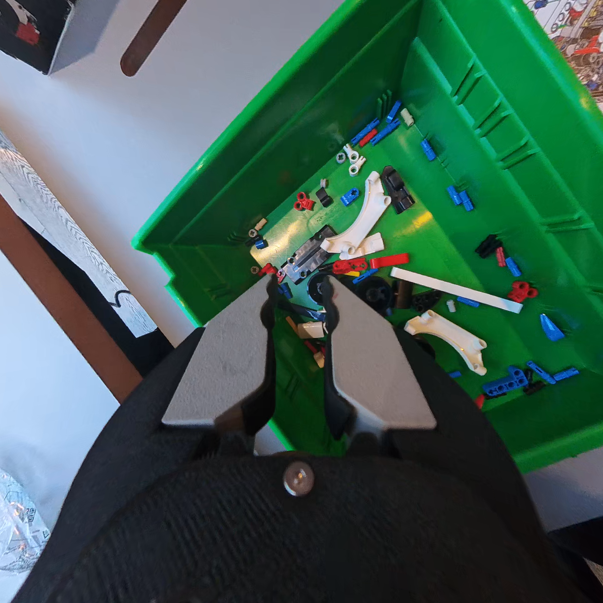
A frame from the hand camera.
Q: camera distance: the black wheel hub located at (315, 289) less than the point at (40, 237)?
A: yep
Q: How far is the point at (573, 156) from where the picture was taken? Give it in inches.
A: Approximately 4.5 inches.
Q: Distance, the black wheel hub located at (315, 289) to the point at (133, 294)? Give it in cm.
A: About 21.0 centimetres, straight-line.
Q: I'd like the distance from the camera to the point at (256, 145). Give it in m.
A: The depth is 0.148 metres.
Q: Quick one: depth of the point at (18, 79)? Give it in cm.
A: Roughly 26.4 centimetres from the viewpoint.
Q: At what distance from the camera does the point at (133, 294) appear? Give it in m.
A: Roughly 0.287 metres from the viewpoint.
